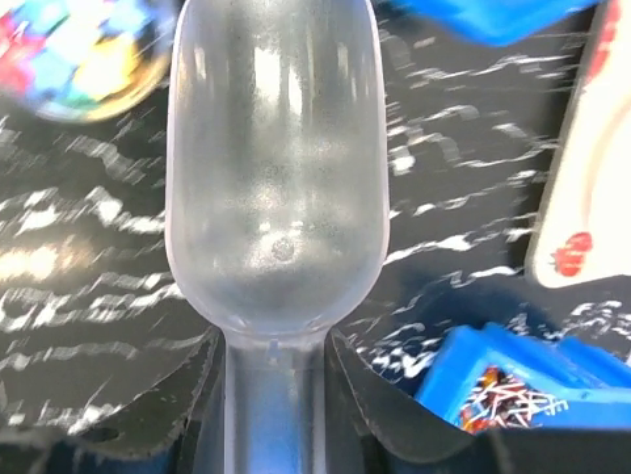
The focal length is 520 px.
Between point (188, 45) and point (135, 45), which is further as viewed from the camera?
point (135, 45)

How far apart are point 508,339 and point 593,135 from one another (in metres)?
0.194

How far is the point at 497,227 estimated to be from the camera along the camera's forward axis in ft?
1.528

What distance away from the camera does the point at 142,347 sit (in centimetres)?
35.0

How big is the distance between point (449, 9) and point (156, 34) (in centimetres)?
16.0

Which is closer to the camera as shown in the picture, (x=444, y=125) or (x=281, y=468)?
(x=281, y=468)

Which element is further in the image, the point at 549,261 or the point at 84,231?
the point at 549,261

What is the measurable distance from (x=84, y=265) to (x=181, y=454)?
27.4 centimetres

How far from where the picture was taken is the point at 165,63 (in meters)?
0.277

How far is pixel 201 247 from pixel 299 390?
0.043 meters

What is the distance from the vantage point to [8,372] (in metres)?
0.314

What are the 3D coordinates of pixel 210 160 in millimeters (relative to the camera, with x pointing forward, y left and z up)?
(131, 27, 19)

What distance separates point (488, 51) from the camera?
385mm

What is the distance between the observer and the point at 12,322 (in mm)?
303

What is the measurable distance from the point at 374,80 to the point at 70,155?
210 millimetres

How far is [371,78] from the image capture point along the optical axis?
0.138m

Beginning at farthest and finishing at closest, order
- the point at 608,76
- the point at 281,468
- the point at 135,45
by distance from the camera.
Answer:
the point at 608,76 → the point at 135,45 → the point at 281,468

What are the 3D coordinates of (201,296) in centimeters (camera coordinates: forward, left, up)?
(12.6, 2.9, -1.5)

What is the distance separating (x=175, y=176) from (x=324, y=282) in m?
0.048

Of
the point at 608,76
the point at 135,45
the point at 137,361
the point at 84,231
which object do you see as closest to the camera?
the point at 135,45

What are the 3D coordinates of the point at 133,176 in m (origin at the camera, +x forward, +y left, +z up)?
(0.303, 0.109, 0.036)

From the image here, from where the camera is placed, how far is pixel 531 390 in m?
0.570

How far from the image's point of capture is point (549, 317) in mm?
559
